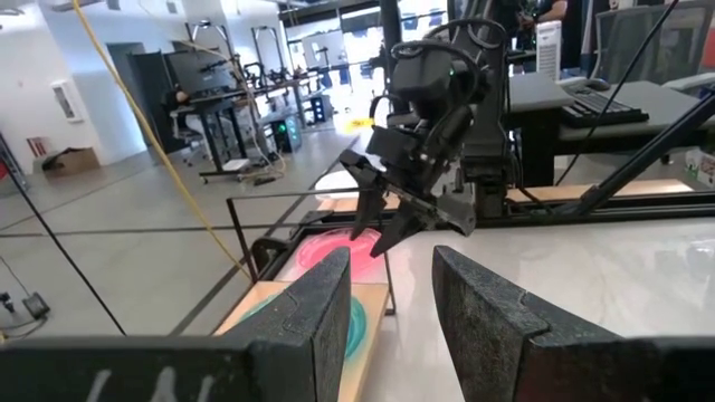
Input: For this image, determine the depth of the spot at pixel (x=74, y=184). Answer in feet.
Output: roughly 16.6 ft
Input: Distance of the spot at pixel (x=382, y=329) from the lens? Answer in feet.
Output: roughly 1.5 ft
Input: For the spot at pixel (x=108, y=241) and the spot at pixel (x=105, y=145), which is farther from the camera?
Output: the spot at pixel (x=105, y=145)
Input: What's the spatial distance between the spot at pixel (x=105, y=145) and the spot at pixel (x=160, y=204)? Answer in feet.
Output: roughly 8.6 ft
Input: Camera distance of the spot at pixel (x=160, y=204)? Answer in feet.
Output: roughly 12.5 ft
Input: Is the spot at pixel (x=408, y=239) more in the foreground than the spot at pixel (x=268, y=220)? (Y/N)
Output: Y
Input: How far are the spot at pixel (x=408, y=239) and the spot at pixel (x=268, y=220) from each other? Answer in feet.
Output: roughly 8.2 ft
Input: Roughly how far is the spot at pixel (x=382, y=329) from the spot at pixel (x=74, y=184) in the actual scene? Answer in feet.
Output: roughly 20.2 ft
